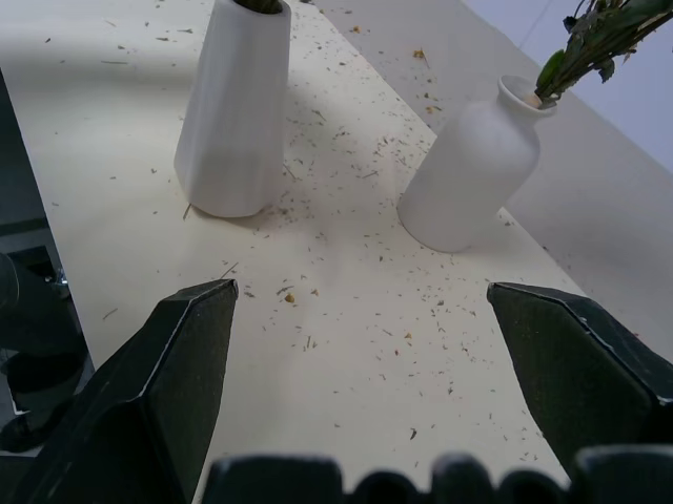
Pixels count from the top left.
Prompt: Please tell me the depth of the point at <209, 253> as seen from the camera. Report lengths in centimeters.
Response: roughly 29 centimeters

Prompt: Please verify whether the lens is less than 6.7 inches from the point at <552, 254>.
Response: no

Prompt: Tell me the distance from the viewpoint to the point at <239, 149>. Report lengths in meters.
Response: roughly 0.27 meters

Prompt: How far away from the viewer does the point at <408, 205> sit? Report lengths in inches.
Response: roughly 14 inches

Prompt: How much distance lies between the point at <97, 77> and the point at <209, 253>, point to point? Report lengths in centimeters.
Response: roughly 21 centimeters

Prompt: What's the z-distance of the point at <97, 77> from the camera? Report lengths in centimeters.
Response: roughly 36 centimeters

